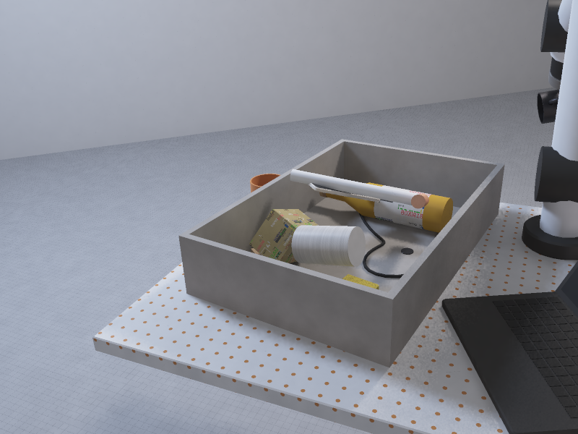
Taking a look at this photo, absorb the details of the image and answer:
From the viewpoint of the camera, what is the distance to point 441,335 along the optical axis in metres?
0.900

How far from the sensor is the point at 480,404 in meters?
0.764

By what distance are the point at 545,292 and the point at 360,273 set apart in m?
0.321

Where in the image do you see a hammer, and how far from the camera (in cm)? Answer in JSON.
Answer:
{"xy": [361, 189], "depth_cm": 113.5}

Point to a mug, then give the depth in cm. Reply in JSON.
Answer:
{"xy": [329, 245], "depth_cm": 94.2}

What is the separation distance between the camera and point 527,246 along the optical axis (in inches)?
44.86

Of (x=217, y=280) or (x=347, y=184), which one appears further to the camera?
(x=347, y=184)

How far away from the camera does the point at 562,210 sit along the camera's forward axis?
108.3 centimetres

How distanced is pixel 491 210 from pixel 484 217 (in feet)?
0.192

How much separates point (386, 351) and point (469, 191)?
1.937 ft

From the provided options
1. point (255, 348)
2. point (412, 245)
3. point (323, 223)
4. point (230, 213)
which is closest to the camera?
point (255, 348)

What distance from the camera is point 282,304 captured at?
91.1cm

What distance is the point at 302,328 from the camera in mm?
907

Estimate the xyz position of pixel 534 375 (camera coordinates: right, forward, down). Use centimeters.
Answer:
(34.2, 79.3, 22.1)

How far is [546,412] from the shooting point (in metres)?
0.731

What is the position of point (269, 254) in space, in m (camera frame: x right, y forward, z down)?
(-0.034, 1.017, 0.067)

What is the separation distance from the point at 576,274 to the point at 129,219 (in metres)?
2.304

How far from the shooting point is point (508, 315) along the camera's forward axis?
91.9 cm

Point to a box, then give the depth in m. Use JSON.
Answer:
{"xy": [279, 233], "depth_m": 1.009}

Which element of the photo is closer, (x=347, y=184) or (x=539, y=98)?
(x=347, y=184)
